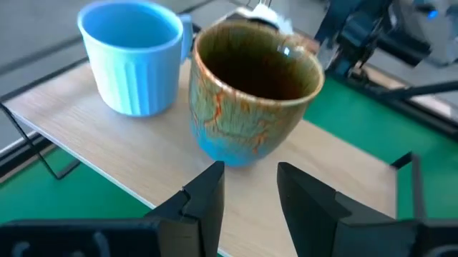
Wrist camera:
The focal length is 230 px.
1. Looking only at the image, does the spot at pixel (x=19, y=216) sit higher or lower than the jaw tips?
lower
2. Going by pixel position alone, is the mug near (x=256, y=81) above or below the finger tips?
above
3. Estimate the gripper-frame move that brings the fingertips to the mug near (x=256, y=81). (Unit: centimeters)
right: 1.5, up: 2.2 and forward: 13.8
